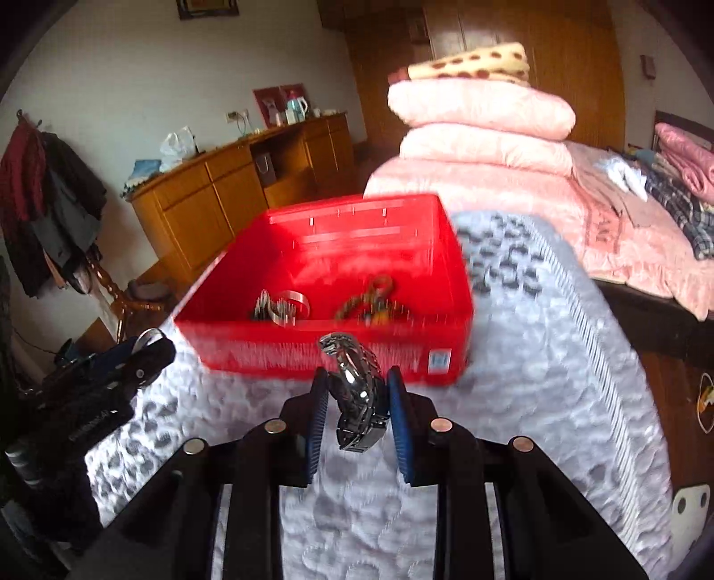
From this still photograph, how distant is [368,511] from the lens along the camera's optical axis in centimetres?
13.5

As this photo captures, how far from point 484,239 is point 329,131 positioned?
2.550 metres

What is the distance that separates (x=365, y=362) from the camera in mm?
116

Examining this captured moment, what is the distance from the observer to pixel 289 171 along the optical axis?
211.3 cm

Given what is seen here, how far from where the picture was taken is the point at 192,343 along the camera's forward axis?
214 mm

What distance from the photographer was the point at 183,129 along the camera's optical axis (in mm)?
1191

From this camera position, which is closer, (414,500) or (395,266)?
(414,500)

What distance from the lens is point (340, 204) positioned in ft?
1.135

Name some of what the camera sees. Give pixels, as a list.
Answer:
- wooden coat stand (120, 301)

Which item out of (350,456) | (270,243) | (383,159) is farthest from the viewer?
(383,159)

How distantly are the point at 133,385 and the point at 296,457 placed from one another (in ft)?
0.371

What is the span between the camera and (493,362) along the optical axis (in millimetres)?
199

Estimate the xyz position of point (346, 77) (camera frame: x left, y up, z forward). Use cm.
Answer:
(14.3, 321.4, 290.9)

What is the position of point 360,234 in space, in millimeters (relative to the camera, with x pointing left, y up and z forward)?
(-5, 96, 371)

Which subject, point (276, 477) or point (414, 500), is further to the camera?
point (414, 500)

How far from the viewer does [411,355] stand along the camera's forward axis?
0.582 feet

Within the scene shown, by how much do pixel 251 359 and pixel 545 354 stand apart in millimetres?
249

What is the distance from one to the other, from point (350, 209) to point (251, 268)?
5.93 inches
